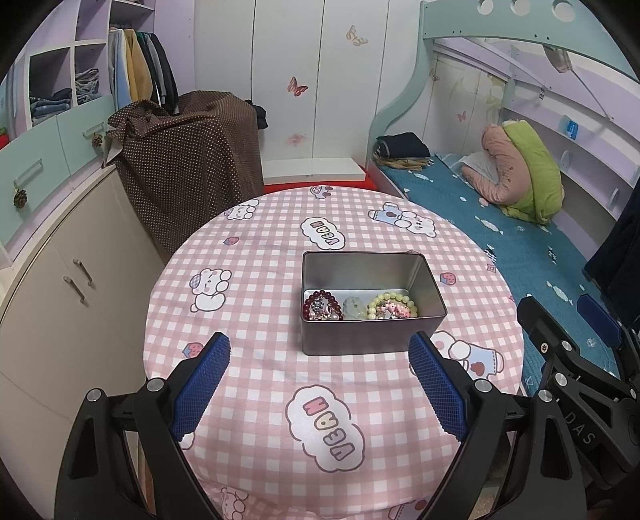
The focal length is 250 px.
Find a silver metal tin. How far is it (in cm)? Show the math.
Location: (363, 275)
Edge pixels: (373, 253), (373, 353)
Span in the image = 353 − 253 = 100 px
Physical span ≈ 11.4 cm
Distance from the camera = focal length × physical span ÷ span in the image = 250 × 11.4 ÷ 100 = 28.5 cm
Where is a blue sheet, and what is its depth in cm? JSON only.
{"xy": [519, 246], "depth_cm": 92.0}
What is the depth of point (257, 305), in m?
0.307
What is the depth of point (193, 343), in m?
0.260
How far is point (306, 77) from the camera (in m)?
1.172
